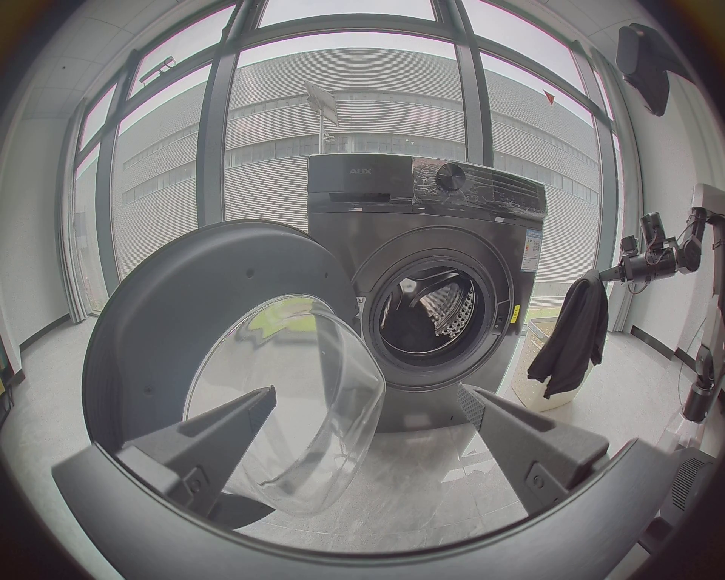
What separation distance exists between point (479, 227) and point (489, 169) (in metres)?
0.14

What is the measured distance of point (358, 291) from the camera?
1.445 feet

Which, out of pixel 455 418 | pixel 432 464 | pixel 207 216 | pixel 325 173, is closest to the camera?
pixel 325 173

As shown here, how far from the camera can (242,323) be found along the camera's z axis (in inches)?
6.60

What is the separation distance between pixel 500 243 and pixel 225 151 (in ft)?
4.69

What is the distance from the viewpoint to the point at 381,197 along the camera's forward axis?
365 millimetres

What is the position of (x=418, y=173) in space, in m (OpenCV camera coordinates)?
(0.113, -0.234, 0.350)

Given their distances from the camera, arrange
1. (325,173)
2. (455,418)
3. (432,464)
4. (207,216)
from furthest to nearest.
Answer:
(207,216)
(455,418)
(432,464)
(325,173)

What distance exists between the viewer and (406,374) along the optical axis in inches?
20.16

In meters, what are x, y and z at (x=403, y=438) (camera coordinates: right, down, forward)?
(0.148, 0.526, 0.582)

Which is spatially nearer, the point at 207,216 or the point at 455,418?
the point at 455,418

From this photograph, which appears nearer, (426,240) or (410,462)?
(426,240)

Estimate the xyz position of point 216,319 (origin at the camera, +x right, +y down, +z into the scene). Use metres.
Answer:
(-0.125, 0.026, 0.144)

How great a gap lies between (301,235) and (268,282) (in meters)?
0.08

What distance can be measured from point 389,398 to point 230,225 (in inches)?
22.62

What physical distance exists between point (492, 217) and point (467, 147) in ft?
2.83

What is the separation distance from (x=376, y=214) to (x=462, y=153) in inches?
38.52

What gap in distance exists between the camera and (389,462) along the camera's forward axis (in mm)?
498

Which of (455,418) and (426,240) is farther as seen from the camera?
(455,418)

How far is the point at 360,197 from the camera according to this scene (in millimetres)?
365

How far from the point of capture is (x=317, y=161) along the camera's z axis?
34.5 centimetres

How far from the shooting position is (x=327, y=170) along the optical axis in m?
0.35

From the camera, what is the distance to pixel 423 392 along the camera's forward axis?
53.1 cm
